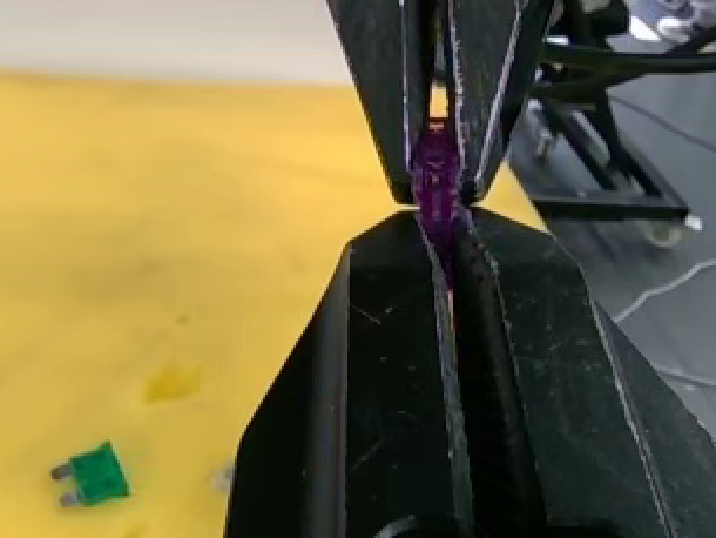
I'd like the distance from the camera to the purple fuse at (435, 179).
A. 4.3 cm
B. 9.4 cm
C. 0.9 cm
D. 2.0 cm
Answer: B.
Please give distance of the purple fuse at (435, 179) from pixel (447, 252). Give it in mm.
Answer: 10 mm.
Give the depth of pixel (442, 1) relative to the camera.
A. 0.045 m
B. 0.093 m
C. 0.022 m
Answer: B.
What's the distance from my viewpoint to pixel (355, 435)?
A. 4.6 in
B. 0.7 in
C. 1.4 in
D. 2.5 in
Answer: D.
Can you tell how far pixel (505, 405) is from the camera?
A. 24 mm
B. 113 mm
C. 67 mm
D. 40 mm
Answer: C.
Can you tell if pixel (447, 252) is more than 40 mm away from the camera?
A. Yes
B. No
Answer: A.
